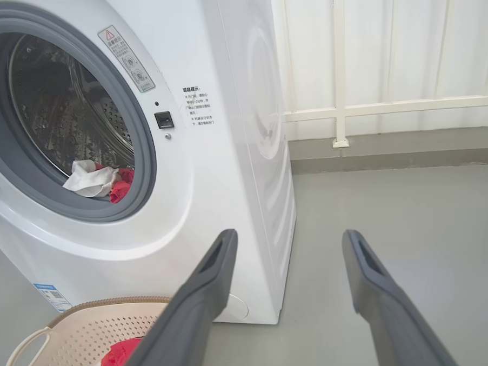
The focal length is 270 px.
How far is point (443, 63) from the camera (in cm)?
91.8
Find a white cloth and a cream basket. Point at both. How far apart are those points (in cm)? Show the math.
White cloth: pixel (89, 178), depth ≈ 48.9 cm
Cream basket: pixel (71, 334), depth ≈ 49.1 cm
Difference across the image ≈ 30.3 cm
Depth difference = 49.1 - 48.9 = 0.2 cm
Distance = sqrt(difference across the image^2 + depth difference^2) = sqrt(30.3^2 + 0.2^2) = 30.3 cm
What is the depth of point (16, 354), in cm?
39.6
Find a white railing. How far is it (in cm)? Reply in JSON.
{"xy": [421, 103], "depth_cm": 97.3}
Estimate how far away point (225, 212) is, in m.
0.381
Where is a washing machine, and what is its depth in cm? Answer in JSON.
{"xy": [216, 178], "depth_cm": 35.4}
